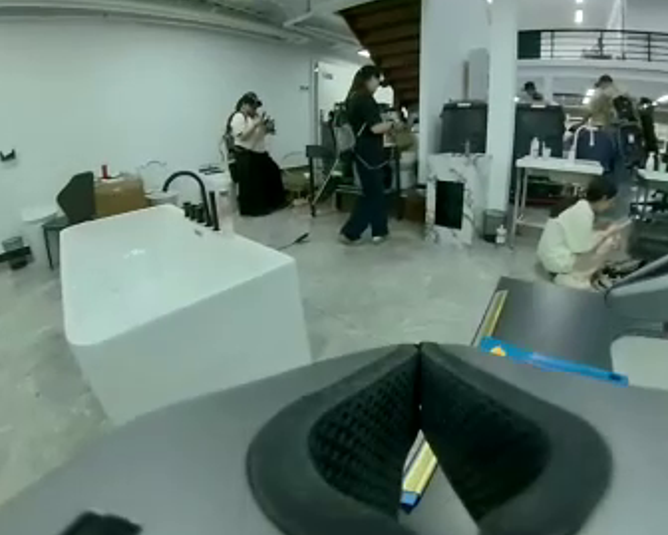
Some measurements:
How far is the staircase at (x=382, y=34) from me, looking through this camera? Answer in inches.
129.3 in
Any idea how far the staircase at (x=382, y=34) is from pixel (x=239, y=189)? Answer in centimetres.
282.0 cm
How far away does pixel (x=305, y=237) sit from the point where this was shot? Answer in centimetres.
297.0 cm
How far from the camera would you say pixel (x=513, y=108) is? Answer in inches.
81.6 in
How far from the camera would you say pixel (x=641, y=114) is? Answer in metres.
1.461 m
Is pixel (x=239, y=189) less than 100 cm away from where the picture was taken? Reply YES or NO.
NO
